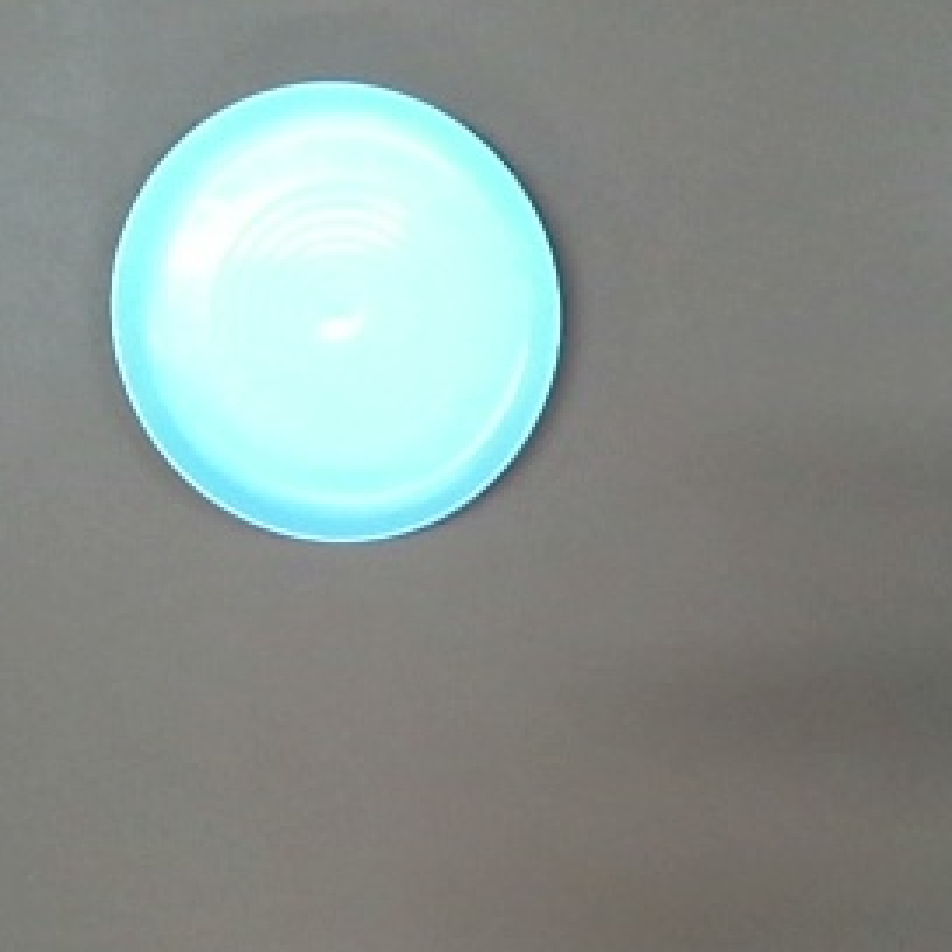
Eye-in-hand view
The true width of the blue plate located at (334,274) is 7.3 in.
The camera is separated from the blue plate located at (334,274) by 22.4 in.
